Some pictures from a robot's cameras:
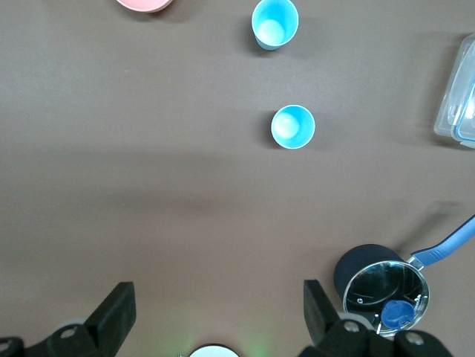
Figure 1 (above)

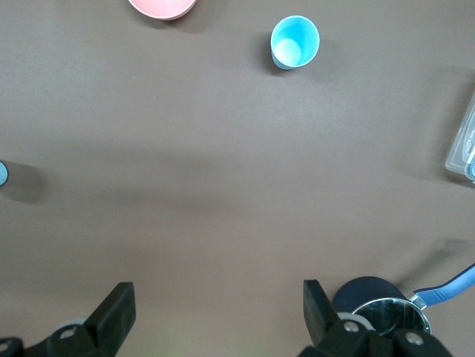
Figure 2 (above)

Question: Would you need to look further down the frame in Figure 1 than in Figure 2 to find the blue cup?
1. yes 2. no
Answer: 1.

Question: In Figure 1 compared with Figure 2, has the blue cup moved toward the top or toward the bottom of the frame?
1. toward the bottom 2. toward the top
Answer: 1.

